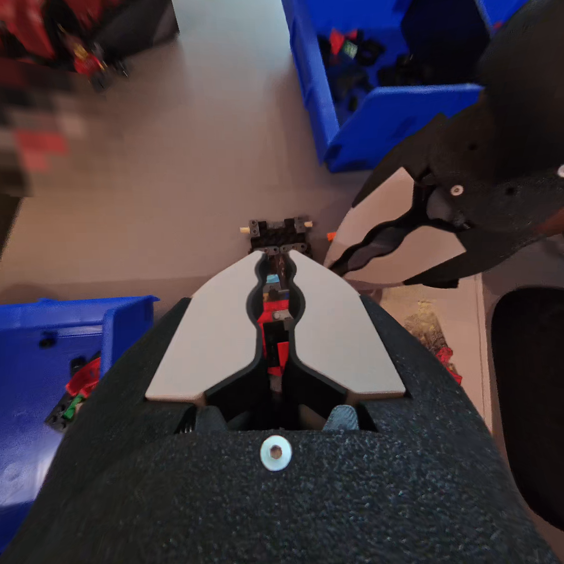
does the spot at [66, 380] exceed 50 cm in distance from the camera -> no
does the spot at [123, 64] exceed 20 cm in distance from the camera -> yes
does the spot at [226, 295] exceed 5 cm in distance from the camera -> yes
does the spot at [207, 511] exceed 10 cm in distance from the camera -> no
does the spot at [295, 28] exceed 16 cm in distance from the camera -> yes
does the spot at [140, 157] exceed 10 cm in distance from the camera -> yes
